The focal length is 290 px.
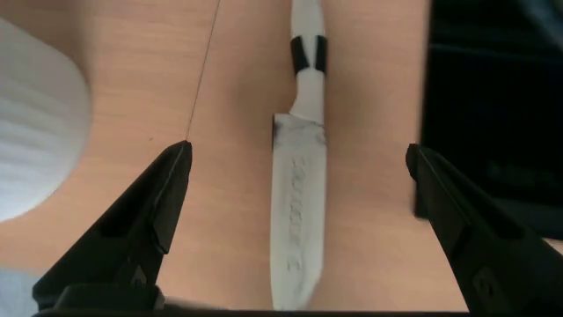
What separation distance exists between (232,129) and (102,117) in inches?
5.39

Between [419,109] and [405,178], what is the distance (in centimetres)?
6.7

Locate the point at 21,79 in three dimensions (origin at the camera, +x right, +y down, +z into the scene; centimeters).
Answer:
(-19.5, -5.9, 21.5)

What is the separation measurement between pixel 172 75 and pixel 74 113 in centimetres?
9.7

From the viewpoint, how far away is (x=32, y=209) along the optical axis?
28.2 cm

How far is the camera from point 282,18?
0.964 feet

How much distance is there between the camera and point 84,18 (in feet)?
1.013

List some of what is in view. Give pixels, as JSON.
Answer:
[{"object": "knife", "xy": [299, 211]}]

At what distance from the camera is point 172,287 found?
0.875 feet

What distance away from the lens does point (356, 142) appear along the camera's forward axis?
0.270 metres

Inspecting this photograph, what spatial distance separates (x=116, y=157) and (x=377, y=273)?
0.896ft

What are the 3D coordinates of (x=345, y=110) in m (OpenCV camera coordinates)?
(0.062, -0.045, 0.275)

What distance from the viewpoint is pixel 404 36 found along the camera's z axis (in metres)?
0.278

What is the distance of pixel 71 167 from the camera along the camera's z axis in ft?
0.927

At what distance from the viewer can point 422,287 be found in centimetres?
25.0
